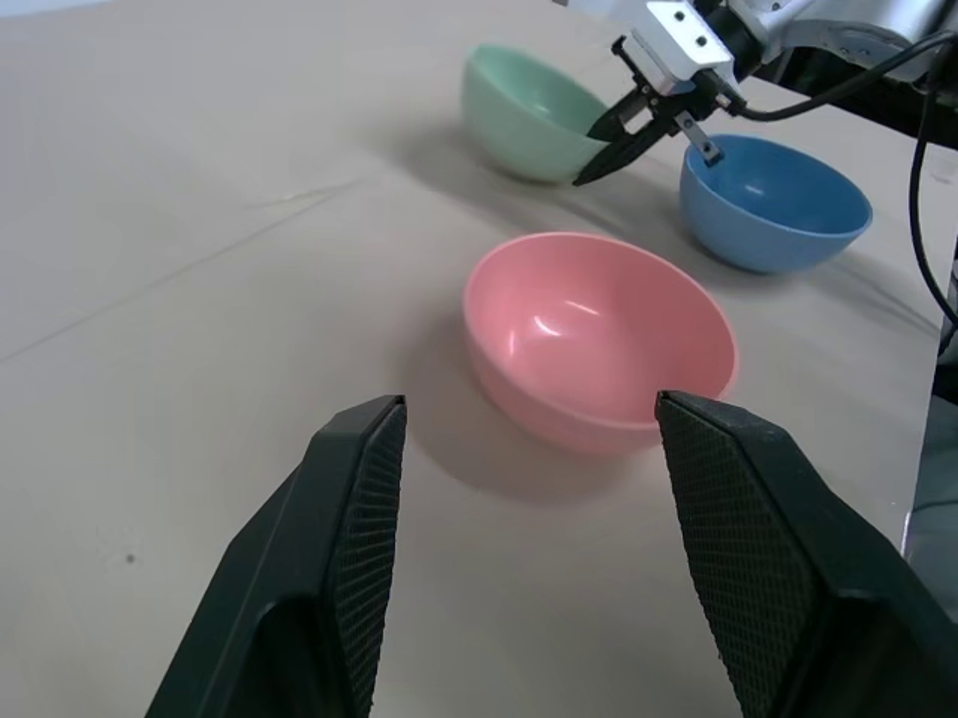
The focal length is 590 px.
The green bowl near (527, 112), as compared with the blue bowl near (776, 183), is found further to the left in the image.
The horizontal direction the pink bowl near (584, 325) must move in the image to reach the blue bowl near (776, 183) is right.
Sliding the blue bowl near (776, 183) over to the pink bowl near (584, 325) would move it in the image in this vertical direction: down.
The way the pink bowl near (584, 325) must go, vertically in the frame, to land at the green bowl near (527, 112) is up.
